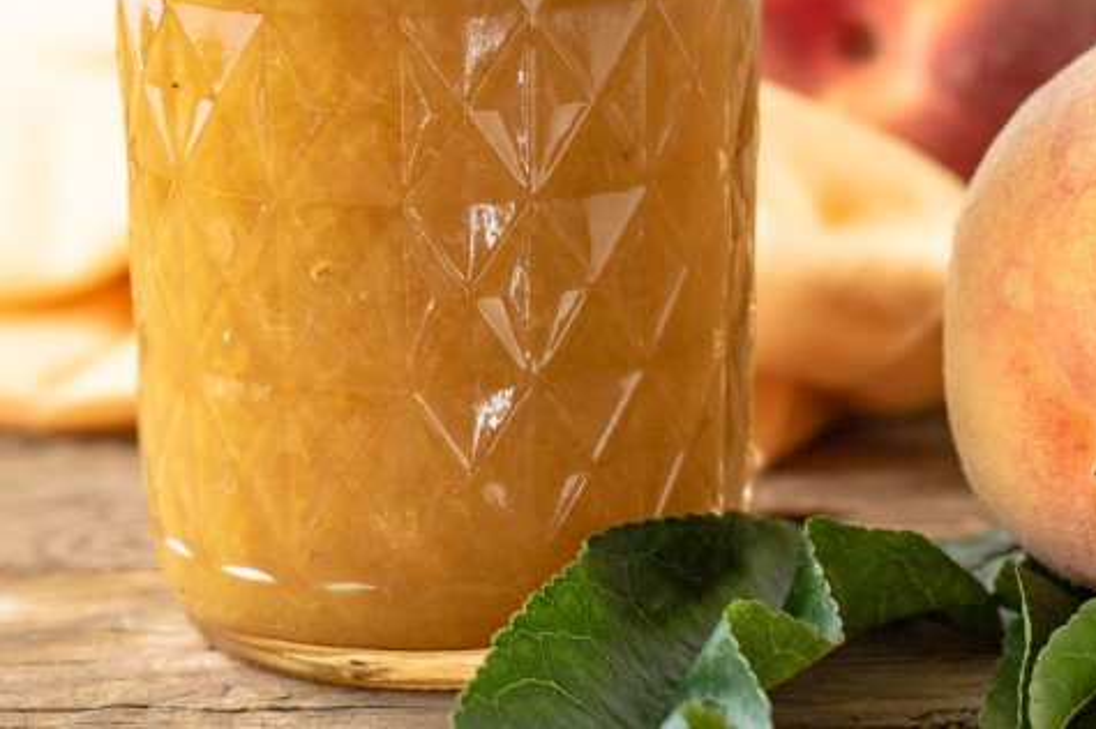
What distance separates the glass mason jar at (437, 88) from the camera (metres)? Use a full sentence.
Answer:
Seen from the camera, the glass mason jar at (437, 88) lies at a depth of 0.376 m.
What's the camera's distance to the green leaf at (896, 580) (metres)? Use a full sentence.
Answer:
From where the picture was taken, the green leaf at (896, 580) is about 0.394 m away.
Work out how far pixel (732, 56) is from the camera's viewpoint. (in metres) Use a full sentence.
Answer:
The distance between the lens and pixel (732, 56) is 0.399 m.
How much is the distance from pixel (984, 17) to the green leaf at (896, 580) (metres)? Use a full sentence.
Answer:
A straight line from pixel (984, 17) to the green leaf at (896, 580) would be 0.130 m long.
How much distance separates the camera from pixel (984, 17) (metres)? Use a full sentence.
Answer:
In this image, the depth of pixel (984, 17) is roughly 0.506 m.
